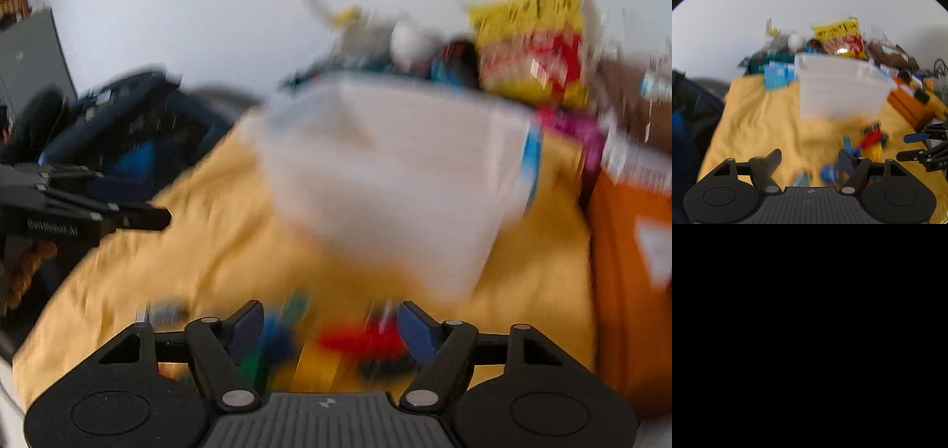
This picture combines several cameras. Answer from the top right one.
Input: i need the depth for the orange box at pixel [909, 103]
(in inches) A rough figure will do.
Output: ~15 in
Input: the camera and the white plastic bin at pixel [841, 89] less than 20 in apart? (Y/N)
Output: Y
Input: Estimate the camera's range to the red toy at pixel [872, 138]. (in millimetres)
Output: ~287 mm
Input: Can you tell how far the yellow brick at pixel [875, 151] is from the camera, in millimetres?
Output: ~254 mm
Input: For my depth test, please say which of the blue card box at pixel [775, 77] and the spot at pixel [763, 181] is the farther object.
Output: The blue card box at pixel [775, 77]
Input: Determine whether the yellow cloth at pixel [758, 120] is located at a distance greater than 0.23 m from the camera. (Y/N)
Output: Y
